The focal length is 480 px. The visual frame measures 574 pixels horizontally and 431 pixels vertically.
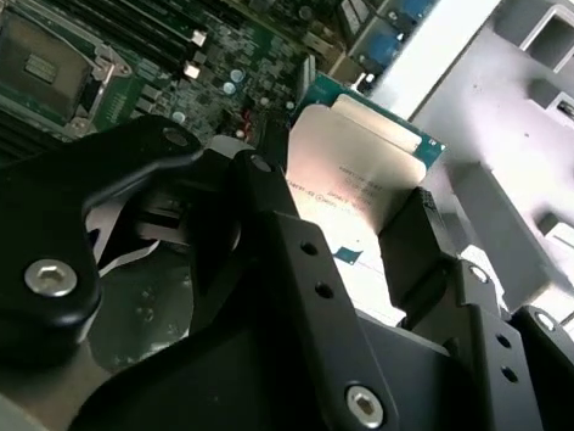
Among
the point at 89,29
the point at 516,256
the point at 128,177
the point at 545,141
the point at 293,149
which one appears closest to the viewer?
the point at 128,177

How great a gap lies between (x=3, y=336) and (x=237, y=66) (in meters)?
0.274

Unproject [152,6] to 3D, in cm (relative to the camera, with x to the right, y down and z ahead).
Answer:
(-8.2, -12.8, 29.2)

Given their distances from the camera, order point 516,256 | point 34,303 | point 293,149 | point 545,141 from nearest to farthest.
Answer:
point 34,303 → point 293,149 → point 516,256 → point 545,141

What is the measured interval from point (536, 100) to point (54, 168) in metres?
0.325

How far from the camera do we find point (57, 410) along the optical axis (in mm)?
61

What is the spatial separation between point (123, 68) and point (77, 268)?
0.902ft

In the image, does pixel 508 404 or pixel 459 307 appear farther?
pixel 459 307

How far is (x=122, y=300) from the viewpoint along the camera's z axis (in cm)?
33.1

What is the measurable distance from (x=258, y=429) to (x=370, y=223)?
0.101 metres

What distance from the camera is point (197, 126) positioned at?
13.13 inches

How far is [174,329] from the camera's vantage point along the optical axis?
0.278 metres

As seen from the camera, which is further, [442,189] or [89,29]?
[442,189]

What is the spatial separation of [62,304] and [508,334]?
83mm

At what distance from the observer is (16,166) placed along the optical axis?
8.1 centimetres

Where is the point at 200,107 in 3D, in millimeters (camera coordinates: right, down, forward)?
(-59, -73, 326)

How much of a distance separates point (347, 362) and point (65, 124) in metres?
0.323

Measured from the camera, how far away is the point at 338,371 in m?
0.067

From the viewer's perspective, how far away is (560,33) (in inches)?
11.13

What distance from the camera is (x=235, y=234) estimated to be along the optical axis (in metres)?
0.106

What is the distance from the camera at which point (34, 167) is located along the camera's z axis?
8.3cm

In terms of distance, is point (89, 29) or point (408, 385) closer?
point (408, 385)

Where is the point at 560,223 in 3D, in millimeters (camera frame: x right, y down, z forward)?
(214, 6, 371)
